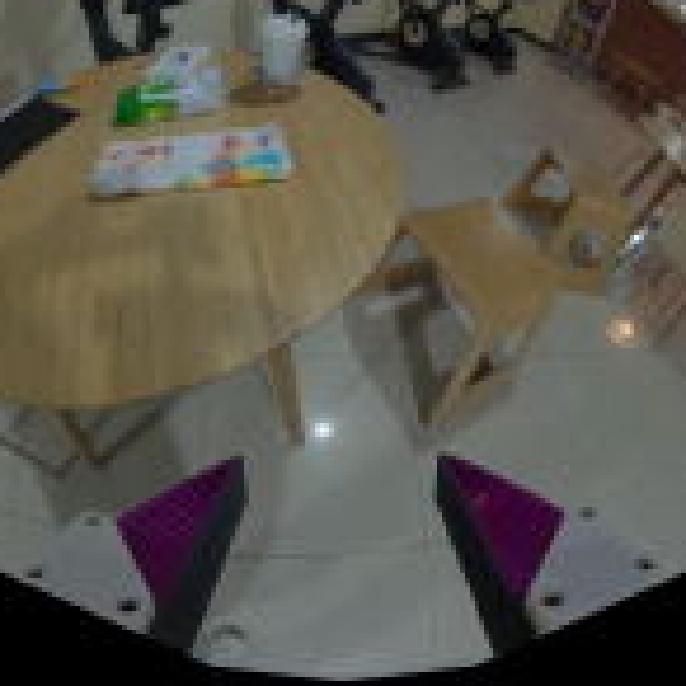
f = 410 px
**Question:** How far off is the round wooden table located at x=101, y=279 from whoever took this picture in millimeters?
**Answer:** Looks like 403 mm.

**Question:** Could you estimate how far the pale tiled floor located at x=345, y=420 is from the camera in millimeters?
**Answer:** Maybe 1300 mm.

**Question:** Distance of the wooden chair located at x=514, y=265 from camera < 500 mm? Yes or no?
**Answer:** No.

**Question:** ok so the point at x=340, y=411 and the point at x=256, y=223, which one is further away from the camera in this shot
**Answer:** I think the point at x=340, y=411.

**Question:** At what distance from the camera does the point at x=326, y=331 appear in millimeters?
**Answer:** I'd estimate 1465 mm.

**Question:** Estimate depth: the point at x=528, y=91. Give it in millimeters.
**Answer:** 3440 mm, roughly.

